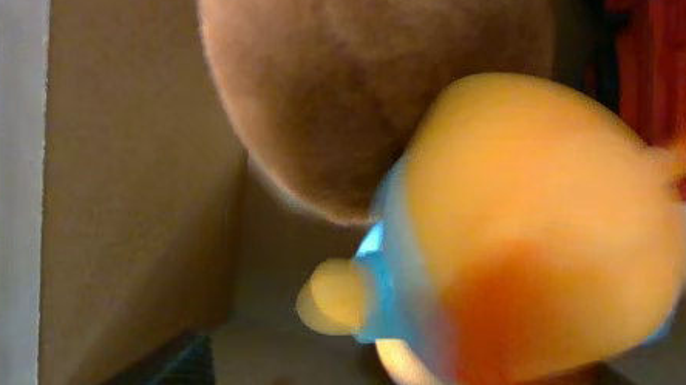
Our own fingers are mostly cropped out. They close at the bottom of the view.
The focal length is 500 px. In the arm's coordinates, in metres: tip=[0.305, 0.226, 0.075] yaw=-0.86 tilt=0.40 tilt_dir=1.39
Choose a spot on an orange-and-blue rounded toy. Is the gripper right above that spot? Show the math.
Orange-and-blue rounded toy: pixel (530, 238)
Where the gripper would land: (431, 266)
Gap right in the image ≈ 0.028 m
Gap up in the image ≈ 0.030 m
Image right, in the arm's axes = (cos(yaw), sin(yaw)) = (cos(-0.86), sin(-0.86)) = (0.652, -0.758)
Image up, in the arm's axes = (-sin(yaw), cos(yaw)) = (0.758, 0.652)
Move = gap right × image right + gap up × image up = 0.028 × (0.652, -0.758) + 0.030 × (0.758, 0.652) = (0.041, -0.002) m
New position = tip + move = (0.305, 0.226) + (0.041, -0.002) = (0.346, 0.224) m
Length of the move = √(0.041² + (-0.002)²) = 0.041 m
Lined up (within 0.02 m)? 0.041 ≥ 0.02, so no
